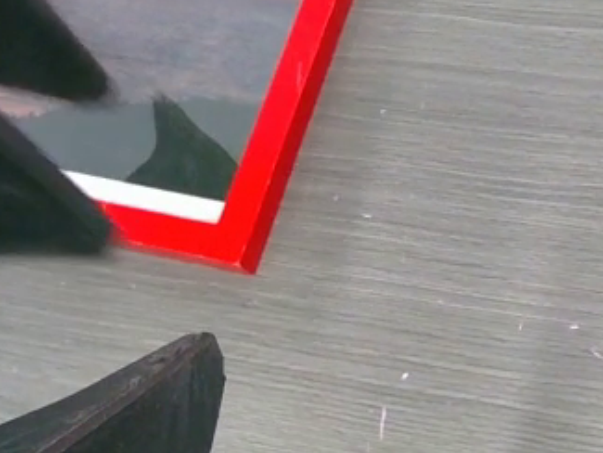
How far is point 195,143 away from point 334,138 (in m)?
0.084

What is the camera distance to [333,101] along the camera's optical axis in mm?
473

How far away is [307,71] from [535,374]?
0.213 metres

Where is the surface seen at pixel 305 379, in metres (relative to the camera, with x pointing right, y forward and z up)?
(0.003, 0.415, -0.078)

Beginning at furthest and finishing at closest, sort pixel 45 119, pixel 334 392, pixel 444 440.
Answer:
pixel 45 119
pixel 334 392
pixel 444 440

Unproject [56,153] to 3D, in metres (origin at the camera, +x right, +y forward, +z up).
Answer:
(-0.142, 0.523, 0.043)

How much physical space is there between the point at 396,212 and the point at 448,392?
0.102 m

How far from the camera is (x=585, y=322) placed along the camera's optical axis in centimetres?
37.4

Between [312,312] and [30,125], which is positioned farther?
[30,125]

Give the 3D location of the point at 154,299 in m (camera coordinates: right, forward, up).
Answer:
(-0.077, 0.462, -0.041)

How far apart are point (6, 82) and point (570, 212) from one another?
260 millimetres

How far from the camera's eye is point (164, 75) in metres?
0.520

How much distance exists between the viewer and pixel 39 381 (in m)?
0.468

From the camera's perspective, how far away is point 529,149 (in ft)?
1.376

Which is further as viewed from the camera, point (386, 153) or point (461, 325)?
point (386, 153)

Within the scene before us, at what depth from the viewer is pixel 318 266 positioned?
0.436m

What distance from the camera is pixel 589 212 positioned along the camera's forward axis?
0.394 metres

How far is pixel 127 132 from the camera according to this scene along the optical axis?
1.678 ft

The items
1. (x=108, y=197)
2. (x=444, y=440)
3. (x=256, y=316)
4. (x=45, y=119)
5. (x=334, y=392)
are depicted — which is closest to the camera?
(x=444, y=440)

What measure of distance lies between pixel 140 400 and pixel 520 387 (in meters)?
0.288

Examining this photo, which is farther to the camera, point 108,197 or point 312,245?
point 108,197

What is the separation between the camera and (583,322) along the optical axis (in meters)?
0.375

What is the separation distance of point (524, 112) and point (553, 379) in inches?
5.86
